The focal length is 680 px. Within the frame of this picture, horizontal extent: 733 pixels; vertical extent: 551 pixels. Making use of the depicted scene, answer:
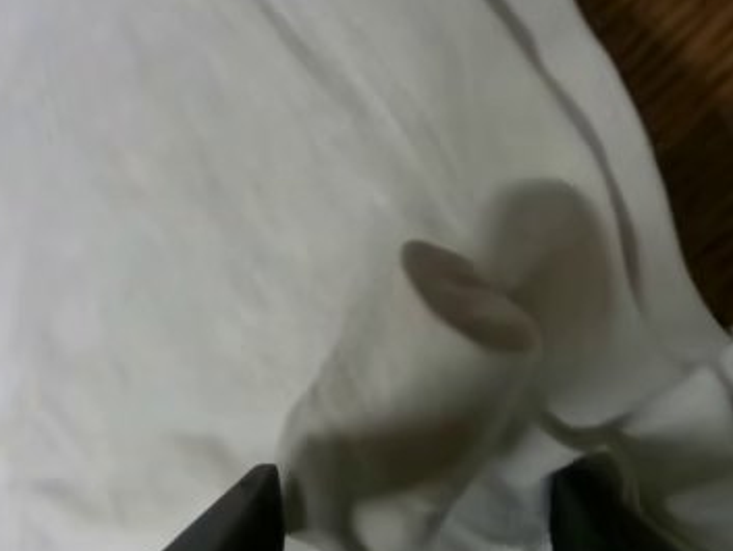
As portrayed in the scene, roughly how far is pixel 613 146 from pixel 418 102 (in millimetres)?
31

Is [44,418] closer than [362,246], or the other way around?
[362,246]

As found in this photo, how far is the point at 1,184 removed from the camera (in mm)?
189

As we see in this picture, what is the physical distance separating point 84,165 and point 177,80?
1.55 inches

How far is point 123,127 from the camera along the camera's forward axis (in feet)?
0.498

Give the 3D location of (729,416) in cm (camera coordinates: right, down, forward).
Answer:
(4.6, 1.8, 8.2)

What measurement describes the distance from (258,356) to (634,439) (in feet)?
0.241

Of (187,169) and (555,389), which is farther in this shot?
(187,169)

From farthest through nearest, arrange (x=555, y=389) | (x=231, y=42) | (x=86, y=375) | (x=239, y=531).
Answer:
(x=86, y=375) → (x=231, y=42) → (x=555, y=389) → (x=239, y=531)

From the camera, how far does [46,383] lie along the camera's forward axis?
0.188 meters

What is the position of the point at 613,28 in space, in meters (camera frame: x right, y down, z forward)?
(0.032, -0.032, 0.084)

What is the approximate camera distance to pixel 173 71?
0.139m

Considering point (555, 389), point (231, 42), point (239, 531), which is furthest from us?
point (231, 42)

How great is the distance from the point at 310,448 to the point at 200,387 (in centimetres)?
3.3

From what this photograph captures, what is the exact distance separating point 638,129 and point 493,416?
4.7cm

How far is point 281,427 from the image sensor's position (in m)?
0.134

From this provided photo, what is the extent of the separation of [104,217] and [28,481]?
0.090 meters

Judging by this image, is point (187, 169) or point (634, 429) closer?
point (634, 429)

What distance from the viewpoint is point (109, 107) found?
154mm

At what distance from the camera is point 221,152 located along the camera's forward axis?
0.134 m

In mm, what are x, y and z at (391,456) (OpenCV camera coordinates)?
(5, 31, 115)

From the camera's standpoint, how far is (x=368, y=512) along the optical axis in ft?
0.400

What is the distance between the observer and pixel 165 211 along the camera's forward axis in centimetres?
14.7
